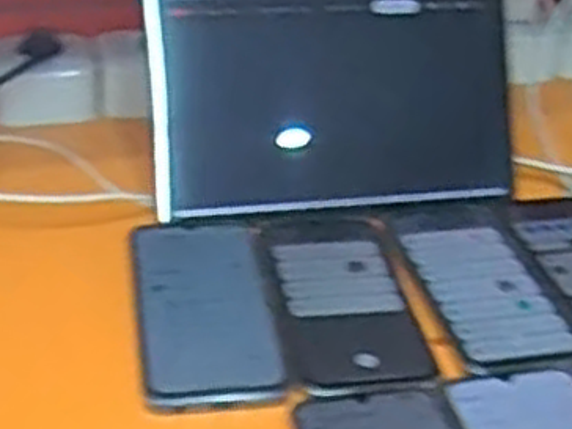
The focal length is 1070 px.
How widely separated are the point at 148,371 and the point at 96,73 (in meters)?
0.35

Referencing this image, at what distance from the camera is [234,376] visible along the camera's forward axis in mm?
570

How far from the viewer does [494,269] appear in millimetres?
671

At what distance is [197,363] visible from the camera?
575 mm

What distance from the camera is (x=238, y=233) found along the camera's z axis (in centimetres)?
69.7

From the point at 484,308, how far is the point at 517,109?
22.8 centimetres

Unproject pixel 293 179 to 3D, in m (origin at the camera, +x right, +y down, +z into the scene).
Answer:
(0.005, -0.024, 0.736)

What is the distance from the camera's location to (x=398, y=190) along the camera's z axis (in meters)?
0.75

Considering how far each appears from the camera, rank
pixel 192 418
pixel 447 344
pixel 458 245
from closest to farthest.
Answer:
pixel 192 418 → pixel 447 344 → pixel 458 245

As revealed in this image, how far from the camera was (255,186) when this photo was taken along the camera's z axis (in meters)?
0.73

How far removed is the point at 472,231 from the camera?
70.9 centimetres

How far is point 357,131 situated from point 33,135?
0.25 meters

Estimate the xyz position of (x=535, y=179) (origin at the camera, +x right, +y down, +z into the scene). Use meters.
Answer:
(0.181, -0.025, 0.772)

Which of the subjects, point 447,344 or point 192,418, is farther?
point 447,344

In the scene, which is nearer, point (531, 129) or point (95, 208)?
point (95, 208)

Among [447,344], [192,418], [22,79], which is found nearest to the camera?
[192,418]

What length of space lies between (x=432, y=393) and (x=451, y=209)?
197 mm

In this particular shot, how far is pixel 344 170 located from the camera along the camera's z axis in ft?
2.44

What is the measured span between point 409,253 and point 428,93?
129mm

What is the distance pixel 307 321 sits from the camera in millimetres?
617

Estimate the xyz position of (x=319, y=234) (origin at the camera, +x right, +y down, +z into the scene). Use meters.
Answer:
(0.022, 0.013, 0.697)

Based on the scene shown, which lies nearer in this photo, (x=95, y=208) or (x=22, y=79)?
(x=95, y=208)

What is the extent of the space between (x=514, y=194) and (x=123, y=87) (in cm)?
32.2
